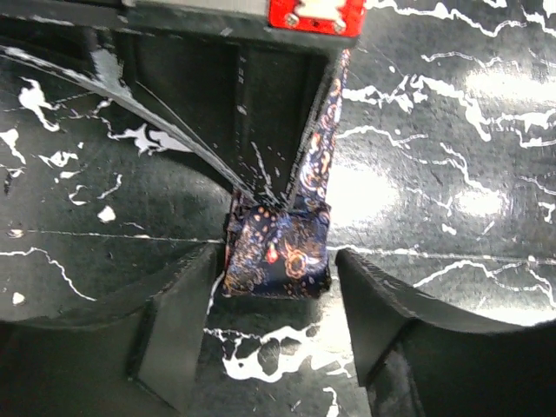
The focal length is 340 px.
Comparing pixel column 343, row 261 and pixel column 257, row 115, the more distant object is pixel column 343, row 261.
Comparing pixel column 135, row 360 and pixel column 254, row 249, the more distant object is pixel column 254, row 249.
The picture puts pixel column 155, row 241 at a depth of 15 cm.
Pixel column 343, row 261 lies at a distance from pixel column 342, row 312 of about 3 cm.
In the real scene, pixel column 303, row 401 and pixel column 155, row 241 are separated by 10 cm, point to point.
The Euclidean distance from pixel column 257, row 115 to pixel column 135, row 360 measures 7 cm.
